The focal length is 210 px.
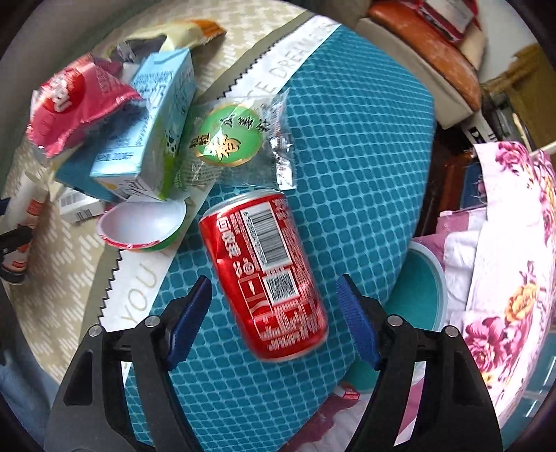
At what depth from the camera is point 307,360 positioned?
0.153 metres

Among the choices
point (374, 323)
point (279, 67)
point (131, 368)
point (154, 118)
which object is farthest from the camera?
point (279, 67)

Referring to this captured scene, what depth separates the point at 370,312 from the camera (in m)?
0.081

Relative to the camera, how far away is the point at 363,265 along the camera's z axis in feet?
0.561

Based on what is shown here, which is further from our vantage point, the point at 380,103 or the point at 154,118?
the point at 380,103

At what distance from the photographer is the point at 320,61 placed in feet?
0.640

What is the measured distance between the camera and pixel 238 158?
0.135m

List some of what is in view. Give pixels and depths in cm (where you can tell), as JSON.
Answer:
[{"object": "red wrapper", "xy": [73, 104]}, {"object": "light blue carton", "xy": [146, 125], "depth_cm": 9.9}, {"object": "small white bowl", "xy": [142, 226], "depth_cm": 12.5}, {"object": "red soda can", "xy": [268, 275], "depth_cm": 10.8}, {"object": "teal cushion", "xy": [348, 146], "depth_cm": 18.4}, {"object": "green round label", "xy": [229, 135], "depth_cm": 13.4}]

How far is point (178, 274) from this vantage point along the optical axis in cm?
14.6

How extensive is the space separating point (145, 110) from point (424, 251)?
344mm

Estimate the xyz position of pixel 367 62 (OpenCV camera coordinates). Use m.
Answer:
(0.130, -0.225, 0.212)

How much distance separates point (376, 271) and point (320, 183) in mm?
92

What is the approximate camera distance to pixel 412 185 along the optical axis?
18.9cm

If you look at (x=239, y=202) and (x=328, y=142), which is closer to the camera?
(x=239, y=202)

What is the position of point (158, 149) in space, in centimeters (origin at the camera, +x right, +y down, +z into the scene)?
(-7.3, -4.7, 11.4)

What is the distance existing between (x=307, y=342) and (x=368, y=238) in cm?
10.9

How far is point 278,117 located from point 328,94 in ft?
0.306

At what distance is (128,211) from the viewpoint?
5.09 inches
